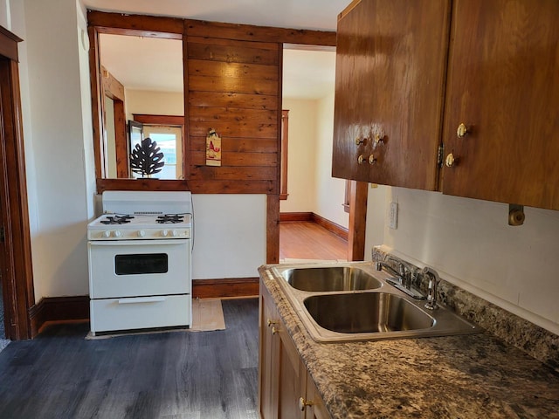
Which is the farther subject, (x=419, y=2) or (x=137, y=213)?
(x=137, y=213)

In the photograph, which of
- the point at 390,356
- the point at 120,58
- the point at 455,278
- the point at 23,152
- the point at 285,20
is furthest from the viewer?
the point at 120,58

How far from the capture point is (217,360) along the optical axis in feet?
8.46

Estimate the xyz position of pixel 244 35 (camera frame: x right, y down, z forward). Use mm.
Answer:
(-329, -1620, 3373)

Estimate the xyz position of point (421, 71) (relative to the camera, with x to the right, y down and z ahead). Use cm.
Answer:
(37, -36, 94)

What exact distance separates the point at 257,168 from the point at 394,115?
2.58 metres

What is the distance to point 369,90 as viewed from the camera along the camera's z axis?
1216mm

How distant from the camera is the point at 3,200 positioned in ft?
8.64

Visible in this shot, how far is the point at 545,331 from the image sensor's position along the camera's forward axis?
3.05ft

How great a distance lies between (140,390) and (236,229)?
5.69 feet

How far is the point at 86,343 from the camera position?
9.07 ft

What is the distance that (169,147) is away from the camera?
268 inches

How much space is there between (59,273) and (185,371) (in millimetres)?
1498

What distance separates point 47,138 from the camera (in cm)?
292

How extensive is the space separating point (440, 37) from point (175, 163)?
6.50 metres

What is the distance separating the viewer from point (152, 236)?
2.79 meters

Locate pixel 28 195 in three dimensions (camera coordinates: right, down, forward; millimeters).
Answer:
(-1935, -104, 2797)

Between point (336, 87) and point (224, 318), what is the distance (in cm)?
240

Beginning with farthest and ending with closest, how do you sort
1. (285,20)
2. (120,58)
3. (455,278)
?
(120,58) > (285,20) > (455,278)

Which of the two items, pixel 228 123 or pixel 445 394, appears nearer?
pixel 445 394

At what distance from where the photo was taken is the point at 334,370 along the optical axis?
34.8 inches

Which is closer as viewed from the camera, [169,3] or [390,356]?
[390,356]

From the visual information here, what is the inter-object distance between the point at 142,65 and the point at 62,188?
7.94 ft
